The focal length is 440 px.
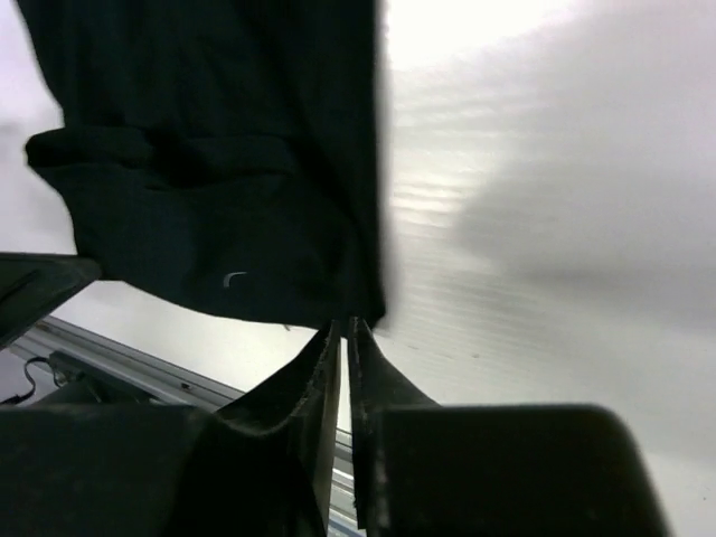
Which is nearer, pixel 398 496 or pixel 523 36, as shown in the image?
pixel 398 496

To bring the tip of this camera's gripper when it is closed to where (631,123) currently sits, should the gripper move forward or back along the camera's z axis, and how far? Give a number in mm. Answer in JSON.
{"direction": "back", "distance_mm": 24}

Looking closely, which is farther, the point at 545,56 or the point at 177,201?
the point at 177,201

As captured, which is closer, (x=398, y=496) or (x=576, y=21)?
(x=398, y=496)

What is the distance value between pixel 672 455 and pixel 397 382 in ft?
0.448

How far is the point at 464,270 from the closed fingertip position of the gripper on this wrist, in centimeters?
5.8

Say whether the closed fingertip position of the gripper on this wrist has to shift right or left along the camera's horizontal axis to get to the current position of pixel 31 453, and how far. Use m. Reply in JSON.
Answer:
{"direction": "left", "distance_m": 0.019}

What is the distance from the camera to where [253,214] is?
211mm

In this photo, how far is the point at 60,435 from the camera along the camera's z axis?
1.30 inches

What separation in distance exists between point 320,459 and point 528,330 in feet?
0.380

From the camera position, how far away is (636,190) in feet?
0.432

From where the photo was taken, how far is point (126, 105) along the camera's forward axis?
24.1 centimetres

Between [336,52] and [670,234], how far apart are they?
125 mm

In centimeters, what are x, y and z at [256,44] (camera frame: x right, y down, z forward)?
(-4.1, -9.0, 17.3)

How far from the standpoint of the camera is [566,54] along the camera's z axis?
12.6 centimetres

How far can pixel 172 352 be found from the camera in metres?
0.367

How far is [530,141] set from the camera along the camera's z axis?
0.467ft

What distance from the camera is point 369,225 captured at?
19.1 cm

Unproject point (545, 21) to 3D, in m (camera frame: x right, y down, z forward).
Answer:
(0.053, -0.072, 0.126)

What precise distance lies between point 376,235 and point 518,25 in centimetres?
9.4

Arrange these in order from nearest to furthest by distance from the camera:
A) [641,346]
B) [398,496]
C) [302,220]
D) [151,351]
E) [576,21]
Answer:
1. [398,496]
2. [576,21]
3. [641,346]
4. [302,220]
5. [151,351]

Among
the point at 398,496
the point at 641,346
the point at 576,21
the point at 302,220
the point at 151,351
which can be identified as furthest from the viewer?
the point at 151,351

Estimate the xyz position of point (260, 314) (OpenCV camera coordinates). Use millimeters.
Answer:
(-54, 23, 238)

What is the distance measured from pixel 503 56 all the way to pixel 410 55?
3.3cm

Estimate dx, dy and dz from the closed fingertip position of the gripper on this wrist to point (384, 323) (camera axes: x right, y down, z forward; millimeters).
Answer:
(17, 6, 66)

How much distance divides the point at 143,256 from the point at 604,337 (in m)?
0.235

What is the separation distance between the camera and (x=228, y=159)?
0.208m
